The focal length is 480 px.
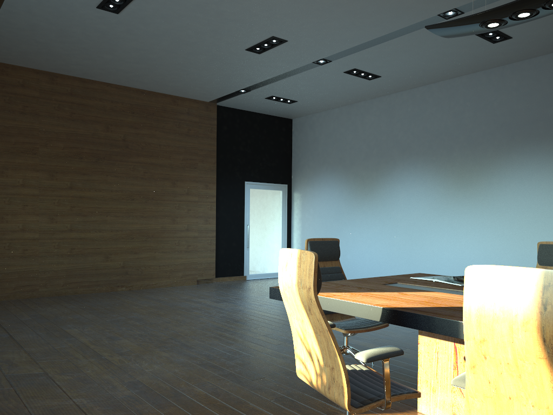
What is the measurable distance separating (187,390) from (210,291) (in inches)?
204

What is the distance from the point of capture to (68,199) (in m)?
8.10

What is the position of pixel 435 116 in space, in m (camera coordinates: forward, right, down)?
(8.29, 2.75, -1.95)

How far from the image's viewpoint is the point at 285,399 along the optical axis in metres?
3.41

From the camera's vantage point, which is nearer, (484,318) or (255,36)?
(484,318)

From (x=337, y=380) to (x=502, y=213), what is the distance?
6.12 meters

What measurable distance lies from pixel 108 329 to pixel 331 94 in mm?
5962

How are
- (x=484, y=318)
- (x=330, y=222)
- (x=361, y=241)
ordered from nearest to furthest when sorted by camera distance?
(x=484, y=318) < (x=361, y=241) < (x=330, y=222)

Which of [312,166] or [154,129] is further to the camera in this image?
[312,166]

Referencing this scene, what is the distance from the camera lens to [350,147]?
9.83 metres

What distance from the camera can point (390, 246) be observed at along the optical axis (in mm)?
9040

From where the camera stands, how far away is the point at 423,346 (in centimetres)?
316

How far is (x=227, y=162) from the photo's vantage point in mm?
10176

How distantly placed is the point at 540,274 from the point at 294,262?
1176 millimetres

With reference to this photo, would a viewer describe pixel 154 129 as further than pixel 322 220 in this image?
No

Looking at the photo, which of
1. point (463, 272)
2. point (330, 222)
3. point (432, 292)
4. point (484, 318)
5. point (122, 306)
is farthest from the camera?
point (330, 222)

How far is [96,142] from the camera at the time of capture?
838 cm

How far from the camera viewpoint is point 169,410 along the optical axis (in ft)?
10.4

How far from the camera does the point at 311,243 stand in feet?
13.8

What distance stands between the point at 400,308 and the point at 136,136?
735cm

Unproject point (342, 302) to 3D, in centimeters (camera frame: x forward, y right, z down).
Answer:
(284, 39, 43)

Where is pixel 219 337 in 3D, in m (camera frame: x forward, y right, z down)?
(5.22, -0.62, 1.18)

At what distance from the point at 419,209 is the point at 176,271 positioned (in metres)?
4.73
